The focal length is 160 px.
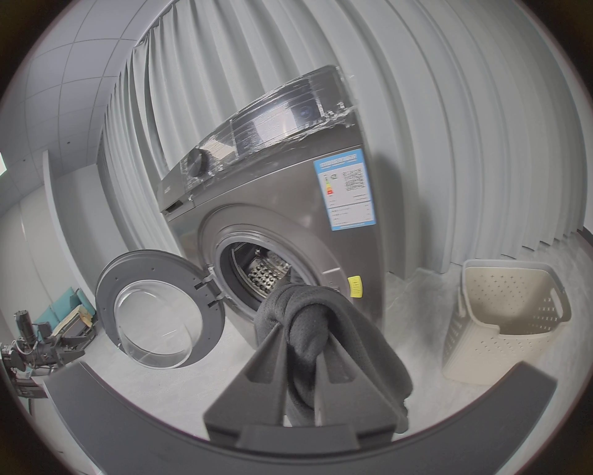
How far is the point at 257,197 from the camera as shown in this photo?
276 mm

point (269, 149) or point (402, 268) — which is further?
point (402, 268)

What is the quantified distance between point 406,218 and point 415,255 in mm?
267

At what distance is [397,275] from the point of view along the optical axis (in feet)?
2.783

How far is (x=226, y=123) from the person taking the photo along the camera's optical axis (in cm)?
23.4

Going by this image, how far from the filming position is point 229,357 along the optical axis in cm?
68.6

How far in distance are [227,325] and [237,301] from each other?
0.599 m

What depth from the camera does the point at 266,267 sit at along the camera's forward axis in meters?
0.730

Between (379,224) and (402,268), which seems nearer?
(379,224)

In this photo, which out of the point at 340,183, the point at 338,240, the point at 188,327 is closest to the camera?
the point at 340,183

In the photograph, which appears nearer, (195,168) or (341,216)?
(341,216)

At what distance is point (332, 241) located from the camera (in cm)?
26.4

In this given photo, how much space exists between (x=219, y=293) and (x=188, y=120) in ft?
3.658

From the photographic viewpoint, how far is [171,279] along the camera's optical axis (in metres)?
0.393

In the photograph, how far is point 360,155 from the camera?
0.625 feet

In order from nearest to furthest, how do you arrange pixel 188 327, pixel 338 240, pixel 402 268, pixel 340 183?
1. pixel 340 183
2. pixel 338 240
3. pixel 188 327
4. pixel 402 268

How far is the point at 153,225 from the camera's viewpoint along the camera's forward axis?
120.2cm

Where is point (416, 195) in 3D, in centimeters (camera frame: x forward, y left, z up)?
(66.5, -58.7, 20.4)

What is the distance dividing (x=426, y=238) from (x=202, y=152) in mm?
1021

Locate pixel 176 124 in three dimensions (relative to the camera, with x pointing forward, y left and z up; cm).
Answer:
(82.3, 85.7, 80.1)

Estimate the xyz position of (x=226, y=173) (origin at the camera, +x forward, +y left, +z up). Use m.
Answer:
(0.268, 0.129, 0.117)

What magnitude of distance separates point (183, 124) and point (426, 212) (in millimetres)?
1581

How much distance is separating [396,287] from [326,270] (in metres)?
0.733
